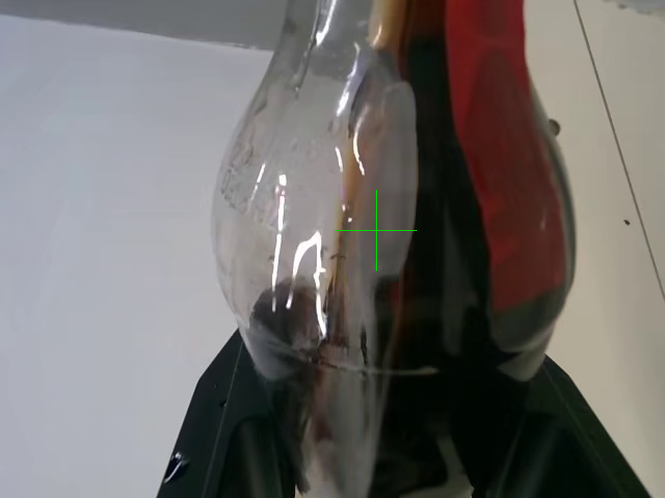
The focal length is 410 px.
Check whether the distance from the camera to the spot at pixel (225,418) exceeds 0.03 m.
Yes

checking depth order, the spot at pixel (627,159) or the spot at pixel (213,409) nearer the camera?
The spot at pixel (213,409)

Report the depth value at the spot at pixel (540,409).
About 0.067 m

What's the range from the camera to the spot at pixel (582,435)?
About 0.063 m

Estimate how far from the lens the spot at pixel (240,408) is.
About 0.064 m

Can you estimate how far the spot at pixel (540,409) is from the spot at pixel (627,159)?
About 0.379 m

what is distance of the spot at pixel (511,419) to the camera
About 0.067 m

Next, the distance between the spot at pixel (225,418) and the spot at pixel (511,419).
About 0.046 m

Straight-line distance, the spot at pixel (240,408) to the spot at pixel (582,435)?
About 0.053 m

